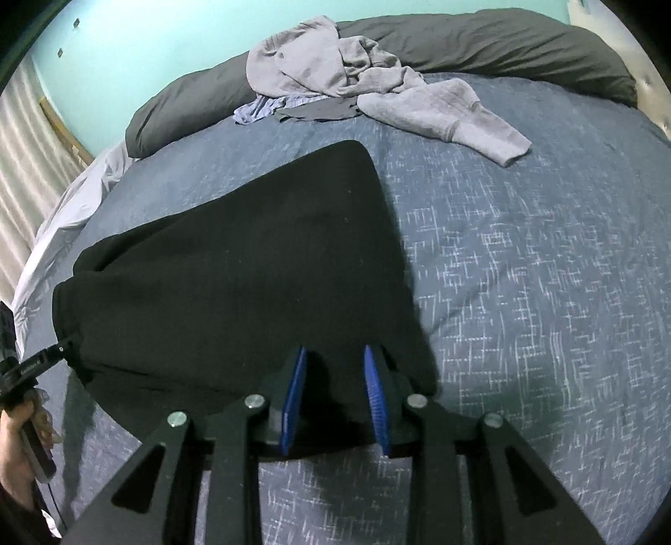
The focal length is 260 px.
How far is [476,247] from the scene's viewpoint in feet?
0.52

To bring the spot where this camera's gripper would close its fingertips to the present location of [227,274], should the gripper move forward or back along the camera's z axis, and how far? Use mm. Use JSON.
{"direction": "forward", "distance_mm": 35}

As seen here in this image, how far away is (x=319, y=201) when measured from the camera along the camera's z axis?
164 mm

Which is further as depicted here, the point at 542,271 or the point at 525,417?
the point at 542,271

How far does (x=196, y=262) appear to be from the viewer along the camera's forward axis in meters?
0.18

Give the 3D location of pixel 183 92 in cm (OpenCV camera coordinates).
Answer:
(-49.1, -63.5, 54.5)

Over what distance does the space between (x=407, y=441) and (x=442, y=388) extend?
0.07 meters

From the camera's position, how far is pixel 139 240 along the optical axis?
237 mm

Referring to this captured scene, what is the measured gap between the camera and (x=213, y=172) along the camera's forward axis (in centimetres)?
35.7

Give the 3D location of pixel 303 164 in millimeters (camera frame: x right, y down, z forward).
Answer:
(-24, -96, 184)

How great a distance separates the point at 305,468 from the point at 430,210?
19.6cm

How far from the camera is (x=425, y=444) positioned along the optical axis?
2.29 inches

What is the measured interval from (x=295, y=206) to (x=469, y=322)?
0.13 metres

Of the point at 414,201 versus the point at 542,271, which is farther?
the point at 414,201

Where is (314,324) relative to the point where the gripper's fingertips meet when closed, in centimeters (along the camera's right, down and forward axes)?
(-1.2, -1.8, 0.6)

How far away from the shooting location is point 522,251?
0.14 meters

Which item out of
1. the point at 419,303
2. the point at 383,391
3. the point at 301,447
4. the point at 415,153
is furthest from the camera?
the point at 415,153

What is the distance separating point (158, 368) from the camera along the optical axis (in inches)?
5.77

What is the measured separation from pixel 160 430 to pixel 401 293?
128 mm

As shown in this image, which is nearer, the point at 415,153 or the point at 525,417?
the point at 525,417

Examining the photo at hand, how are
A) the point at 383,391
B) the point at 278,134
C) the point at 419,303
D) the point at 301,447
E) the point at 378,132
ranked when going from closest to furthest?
the point at 383,391 < the point at 301,447 < the point at 419,303 < the point at 378,132 < the point at 278,134

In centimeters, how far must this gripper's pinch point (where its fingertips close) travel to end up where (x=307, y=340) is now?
1.9

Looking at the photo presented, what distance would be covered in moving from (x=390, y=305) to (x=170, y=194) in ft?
1.46

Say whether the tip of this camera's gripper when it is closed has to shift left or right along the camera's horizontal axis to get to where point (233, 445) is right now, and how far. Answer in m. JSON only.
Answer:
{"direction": "left", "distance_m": 0.028}

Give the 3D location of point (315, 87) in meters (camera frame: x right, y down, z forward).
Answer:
(-0.040, -0.406, 0.406)

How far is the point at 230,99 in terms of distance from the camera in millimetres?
510

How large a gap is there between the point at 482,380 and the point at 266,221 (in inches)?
6.69
